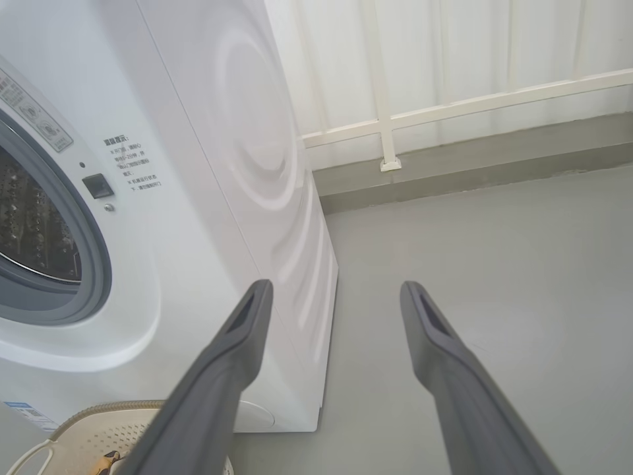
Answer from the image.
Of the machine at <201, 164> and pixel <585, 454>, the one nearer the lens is the machine at <201, 164>.
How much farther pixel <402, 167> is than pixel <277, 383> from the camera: 754 millimeters.
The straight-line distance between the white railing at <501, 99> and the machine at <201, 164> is 1064 millimeters.
